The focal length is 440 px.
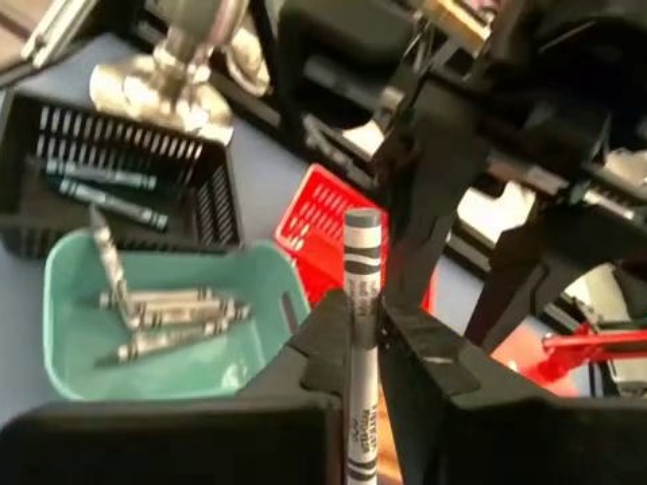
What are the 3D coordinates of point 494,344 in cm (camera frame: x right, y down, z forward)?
(5.9, 3.5, 15.3)

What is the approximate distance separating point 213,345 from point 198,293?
3.9cm

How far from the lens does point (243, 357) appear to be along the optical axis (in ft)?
1.040

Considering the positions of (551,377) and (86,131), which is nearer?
(86,131)

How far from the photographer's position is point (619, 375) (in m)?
0.564

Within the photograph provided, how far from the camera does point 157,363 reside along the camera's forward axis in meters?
0.281

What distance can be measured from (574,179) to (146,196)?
305mm

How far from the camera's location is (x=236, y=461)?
0.118 ft

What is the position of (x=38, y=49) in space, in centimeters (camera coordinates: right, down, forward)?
(-24.7, -16.8, 37.5)

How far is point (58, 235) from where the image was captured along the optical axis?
0.253 m

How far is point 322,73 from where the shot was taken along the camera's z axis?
0.159m

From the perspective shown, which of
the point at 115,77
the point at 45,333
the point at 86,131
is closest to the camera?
the point at 45,333

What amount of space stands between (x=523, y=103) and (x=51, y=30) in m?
0.402

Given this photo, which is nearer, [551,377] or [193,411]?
[193,411]

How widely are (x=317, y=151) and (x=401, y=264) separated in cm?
37.1

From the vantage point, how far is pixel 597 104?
14.5 cm

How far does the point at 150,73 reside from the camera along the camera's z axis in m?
0.371

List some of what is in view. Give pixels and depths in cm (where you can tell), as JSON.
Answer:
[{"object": "teal tray", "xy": [179, 376], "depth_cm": 28.5}, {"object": "grey crayon", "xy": [357, 353]}]
